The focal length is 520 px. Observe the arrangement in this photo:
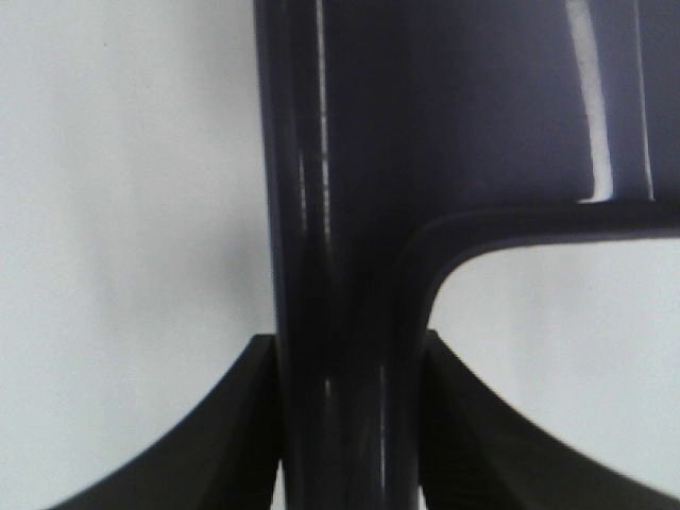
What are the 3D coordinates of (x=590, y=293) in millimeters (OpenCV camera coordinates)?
(93, 23, 194)

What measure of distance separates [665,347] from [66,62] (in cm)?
23.1

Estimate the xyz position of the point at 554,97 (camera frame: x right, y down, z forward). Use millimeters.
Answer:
(65, -41, 160)

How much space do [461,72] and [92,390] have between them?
0.160 metres

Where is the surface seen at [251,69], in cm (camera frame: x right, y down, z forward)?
(-2.7, -5.1, 16.5)

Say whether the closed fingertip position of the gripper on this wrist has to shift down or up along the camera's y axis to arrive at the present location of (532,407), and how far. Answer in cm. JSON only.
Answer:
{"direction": "down", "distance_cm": 3.5}

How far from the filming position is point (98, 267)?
174mm

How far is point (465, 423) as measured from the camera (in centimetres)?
8.1

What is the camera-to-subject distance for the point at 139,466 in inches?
2.75

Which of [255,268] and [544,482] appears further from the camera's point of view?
[255,268]

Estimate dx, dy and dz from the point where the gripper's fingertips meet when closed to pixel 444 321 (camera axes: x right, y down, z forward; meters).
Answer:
(0.039, 0.001, 0.071)

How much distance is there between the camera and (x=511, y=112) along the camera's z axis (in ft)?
0.520

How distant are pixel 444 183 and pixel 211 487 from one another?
0.379 feet

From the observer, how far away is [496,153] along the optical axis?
160 mm

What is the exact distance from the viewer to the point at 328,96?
0.149 meters

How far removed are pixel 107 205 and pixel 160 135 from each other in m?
0.029

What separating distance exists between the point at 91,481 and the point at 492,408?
166 mm

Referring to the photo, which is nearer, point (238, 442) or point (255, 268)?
point (238, 442)

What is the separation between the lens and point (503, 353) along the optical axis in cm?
19.6

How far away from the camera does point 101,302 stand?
17.6cm

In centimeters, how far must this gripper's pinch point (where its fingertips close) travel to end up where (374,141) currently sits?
6.6

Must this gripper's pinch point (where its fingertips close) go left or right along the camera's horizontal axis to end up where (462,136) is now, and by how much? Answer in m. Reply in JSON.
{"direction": "right", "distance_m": 0.037}

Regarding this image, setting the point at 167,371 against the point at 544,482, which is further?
the point at 167,371

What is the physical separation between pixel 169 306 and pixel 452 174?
0.104m

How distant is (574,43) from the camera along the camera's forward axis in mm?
159
